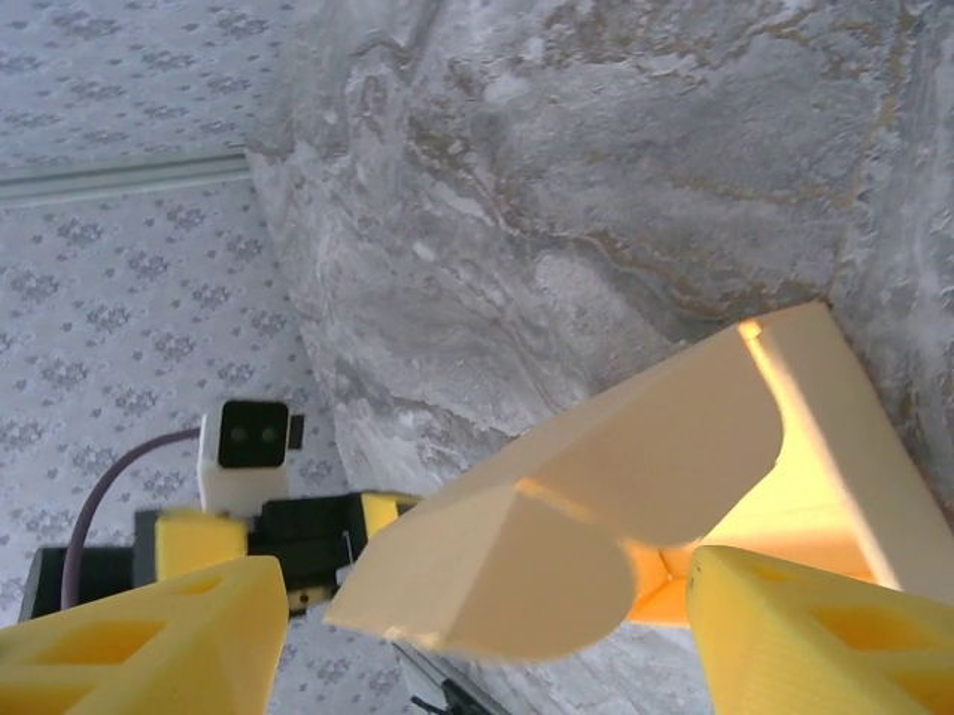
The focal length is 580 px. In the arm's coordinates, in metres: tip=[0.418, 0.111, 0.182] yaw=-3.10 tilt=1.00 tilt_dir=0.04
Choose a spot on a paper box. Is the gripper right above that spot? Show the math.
Paper box: pixel (626, 477)
Where the gripper would land: (948, 336)
Offset right in the image ~ -0.021 m
Offset up in the image ~ -0.017 m
Image right, in the arm's axes = (cos(yaw), sin(yaw)) = (cos(-3.10), sin(-3.10)) = (-0.999, -0.042)
Image up, in the arm's axes = (-sin(yaw), cos(yaw)) = (0.042, -0.999)
Move = offset right * image right + offset up * image up = -0.021 * (-0.999, -0.042) + (-0.017) * (0.042, -0.999) = (0.020, 0.018) m
New position = tip + move = (0.418, 0.111) + (0.020, 0.018) = (0.438, 0.129) m
Distance to move = sqrt(0.020**2 + 0.018**2) = 0.027 m
Lined up (within 0.02 m)? 0.027 >= 0.02, so no
